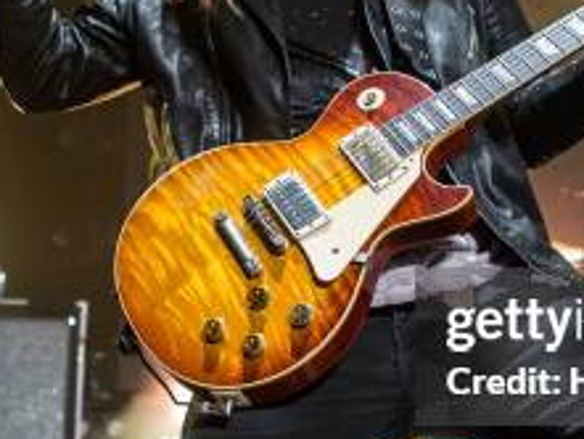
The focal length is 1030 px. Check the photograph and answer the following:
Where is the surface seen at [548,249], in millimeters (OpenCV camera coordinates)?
(420, 49, 1694)

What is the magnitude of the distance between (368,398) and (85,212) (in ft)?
23.4

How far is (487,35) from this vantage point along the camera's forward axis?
6.26 ft

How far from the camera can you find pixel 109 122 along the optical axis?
8477 mm

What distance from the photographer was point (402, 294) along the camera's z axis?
5.14 feet

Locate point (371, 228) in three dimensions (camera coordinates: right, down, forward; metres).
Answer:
(0.12, 0.01, 1.51)

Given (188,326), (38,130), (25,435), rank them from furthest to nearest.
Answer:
1. (38,130)
2. (25,435)
3. (188,326)

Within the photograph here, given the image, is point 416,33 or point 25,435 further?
point 25,435

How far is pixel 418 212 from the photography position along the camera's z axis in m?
1.55

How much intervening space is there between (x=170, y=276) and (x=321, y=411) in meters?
0.28

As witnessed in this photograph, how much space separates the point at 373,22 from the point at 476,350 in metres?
0.60

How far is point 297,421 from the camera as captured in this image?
55.9 inches

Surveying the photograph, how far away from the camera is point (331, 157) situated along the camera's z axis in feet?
5.20

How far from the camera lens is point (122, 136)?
27.8 feet

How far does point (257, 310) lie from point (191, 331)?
97mm

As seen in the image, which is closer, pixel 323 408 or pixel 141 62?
pixel 323 408

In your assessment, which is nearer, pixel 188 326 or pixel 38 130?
pixel 188 326

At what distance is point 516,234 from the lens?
1.65 meters

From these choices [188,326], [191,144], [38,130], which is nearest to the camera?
[188,326]

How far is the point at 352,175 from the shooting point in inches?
61.4

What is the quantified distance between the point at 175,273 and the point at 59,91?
486mm

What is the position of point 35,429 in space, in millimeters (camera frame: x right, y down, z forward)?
(-1165, 952, 4687)

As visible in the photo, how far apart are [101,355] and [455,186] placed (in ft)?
19.7
